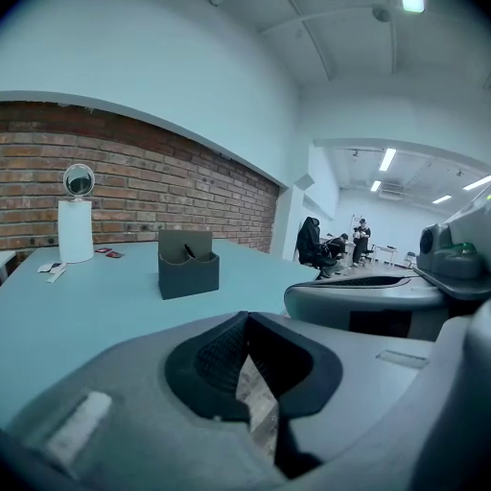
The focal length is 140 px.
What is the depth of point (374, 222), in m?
4.15
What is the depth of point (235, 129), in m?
0.88
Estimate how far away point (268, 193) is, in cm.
159.0
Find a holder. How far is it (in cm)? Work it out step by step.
Location: (188, 266)
Edges: (158, 265), (219, 265)
Size in pixels = 219 − 158 = 61 px
Actual size ≈ 15.4 cm
Distance from the camera = focal length × actual size / size in pixels = 140 × 15.4 / 61 = 35.3 cm
